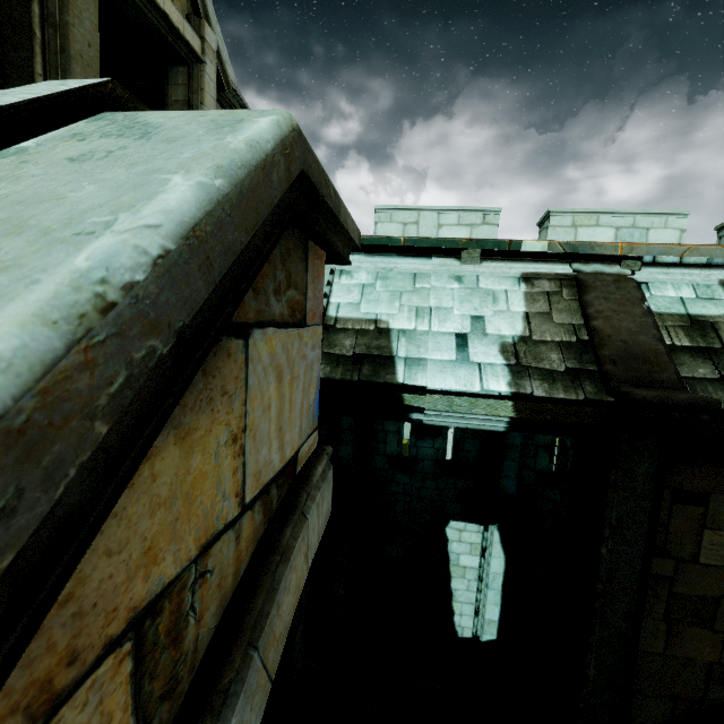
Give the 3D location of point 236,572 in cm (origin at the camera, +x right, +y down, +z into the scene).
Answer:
(-53, 90, 154)

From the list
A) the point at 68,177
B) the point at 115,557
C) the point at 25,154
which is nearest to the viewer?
the point at 115,557

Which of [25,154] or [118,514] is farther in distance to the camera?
[25,154]

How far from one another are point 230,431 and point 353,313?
3.11 meters

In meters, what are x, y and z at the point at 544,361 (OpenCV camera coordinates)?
(1.91, -0.01, 3.78)

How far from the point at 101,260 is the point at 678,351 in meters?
4.89

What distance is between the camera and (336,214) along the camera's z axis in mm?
2250

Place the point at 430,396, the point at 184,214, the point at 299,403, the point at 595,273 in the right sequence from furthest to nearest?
1. the point at 595,273
2. the point at 430,396
3. the point at 299,403
4. the point at 184,214

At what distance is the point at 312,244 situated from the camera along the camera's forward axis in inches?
91.0

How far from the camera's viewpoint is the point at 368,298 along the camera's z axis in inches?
176

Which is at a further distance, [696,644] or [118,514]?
[696,644]

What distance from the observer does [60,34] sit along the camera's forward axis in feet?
14.4

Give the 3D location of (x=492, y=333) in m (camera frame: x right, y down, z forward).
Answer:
(1.46, -0.32, 4.05)

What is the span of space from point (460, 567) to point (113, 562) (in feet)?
29.2

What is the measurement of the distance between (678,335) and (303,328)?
410cm

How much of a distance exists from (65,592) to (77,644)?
142 mm

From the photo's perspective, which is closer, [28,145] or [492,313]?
[28,145]

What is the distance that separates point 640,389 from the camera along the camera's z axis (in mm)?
3295

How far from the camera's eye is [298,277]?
2.07 meters

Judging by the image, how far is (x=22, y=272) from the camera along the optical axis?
0.61m

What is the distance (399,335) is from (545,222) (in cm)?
523

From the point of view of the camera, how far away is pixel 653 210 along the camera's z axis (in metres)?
6.88

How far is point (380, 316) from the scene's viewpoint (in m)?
4.31
